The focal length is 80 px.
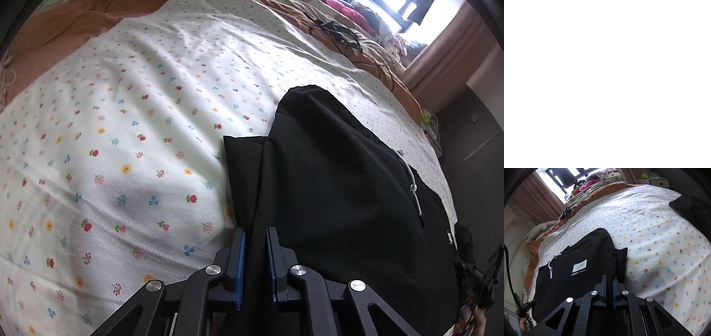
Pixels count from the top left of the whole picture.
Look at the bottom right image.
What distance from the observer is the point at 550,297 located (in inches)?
6.11

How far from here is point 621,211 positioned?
280 millimetres

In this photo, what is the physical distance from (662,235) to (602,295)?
0.162m

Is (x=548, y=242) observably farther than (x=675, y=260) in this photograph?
Yes

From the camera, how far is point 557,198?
35.40 inches

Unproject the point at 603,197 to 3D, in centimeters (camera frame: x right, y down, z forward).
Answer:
(-4.2, -43.7, 47.7)

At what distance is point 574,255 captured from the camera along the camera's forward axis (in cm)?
19.9

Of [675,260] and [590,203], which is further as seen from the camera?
[590,203]

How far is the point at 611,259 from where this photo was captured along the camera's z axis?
14.1cm

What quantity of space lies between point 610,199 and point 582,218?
9.07 inches

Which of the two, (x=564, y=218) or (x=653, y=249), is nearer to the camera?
(x=653, y=249)

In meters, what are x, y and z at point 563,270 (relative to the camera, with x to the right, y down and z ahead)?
(-0.120, 0.037, 0.188)

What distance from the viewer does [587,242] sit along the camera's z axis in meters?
0.210

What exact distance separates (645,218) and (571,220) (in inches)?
21.03

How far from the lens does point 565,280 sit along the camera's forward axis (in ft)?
0.528

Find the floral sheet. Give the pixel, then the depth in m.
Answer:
[659,235], 0.144 m

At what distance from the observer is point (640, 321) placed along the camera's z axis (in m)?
0.040

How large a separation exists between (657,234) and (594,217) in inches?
13.30
